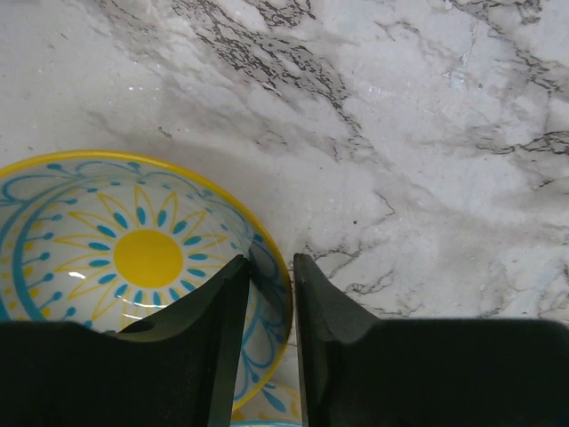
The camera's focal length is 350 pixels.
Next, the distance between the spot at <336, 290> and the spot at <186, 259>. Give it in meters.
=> Straight line: 0.088 meters.
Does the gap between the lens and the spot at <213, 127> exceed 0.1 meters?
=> Yes.
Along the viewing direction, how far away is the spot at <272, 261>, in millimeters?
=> I'd estimate 129 millimeters.
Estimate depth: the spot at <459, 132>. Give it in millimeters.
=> Roughly 166 millimeters.
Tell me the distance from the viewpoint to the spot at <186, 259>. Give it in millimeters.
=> The depth is 163 millimeters.
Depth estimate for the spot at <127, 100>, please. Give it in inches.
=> Its depth is about 5.7 inches.
